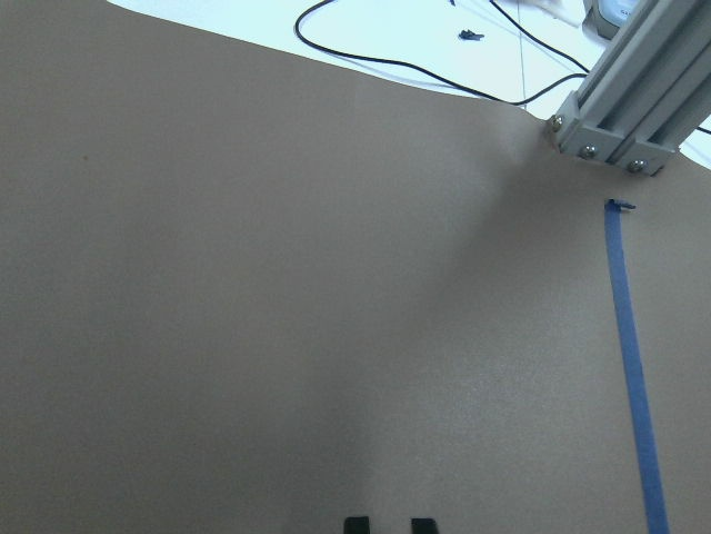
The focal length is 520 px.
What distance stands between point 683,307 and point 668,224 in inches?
2.31

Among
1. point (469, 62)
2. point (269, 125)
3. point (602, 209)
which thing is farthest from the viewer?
point (469, 62)

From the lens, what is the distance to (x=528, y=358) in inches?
9.52

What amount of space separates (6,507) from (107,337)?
0.065 meters

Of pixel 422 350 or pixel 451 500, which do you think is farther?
pixel 422 350

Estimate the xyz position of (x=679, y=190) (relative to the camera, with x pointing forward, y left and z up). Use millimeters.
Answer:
(329, -206, 51)

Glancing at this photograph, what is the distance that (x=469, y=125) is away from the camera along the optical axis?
32.0 centimetres

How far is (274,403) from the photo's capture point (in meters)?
0.207

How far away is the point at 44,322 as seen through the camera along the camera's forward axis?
0.670 ft

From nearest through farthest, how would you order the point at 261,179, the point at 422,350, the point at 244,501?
1. the point at 244,501
2. the point at 422,350
3. the point at 261,179

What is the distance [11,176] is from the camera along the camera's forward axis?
23.5cm

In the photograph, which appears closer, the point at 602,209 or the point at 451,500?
the point at 451,500

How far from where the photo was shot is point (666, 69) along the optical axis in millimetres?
270

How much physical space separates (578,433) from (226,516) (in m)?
0.151

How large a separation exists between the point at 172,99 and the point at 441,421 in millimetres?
216

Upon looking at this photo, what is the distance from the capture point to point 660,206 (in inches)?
12.51

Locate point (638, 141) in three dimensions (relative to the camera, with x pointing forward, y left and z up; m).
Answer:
(0.307, -0.168, 0.076)

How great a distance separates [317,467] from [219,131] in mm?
177

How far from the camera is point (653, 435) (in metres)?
0.234

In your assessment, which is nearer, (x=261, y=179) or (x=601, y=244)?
(x=261, y=179)

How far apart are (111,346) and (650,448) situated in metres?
0.235

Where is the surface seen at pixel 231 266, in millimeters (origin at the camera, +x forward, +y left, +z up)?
(234, 56, 2)

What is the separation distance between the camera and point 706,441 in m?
0.238
